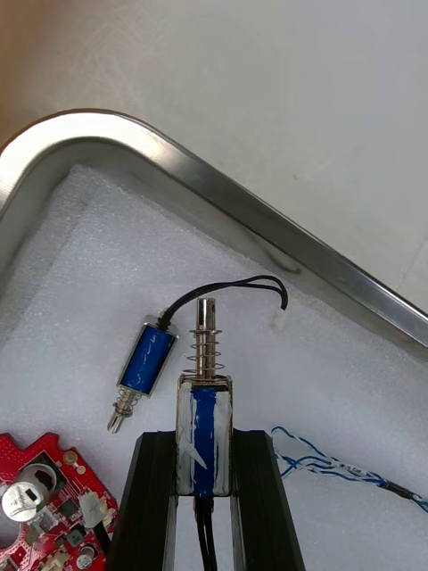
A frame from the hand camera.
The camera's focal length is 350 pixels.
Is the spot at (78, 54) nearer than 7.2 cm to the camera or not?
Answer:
No.
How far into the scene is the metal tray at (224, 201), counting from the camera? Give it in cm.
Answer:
About 12.7 cm.
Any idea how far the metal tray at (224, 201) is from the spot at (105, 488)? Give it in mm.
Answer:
About 133 mm.
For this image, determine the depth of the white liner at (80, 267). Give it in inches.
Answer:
About 5.8 in.
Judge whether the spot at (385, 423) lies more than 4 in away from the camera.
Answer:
Yes.
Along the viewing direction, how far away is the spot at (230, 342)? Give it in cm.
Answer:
About 16.2 cm.
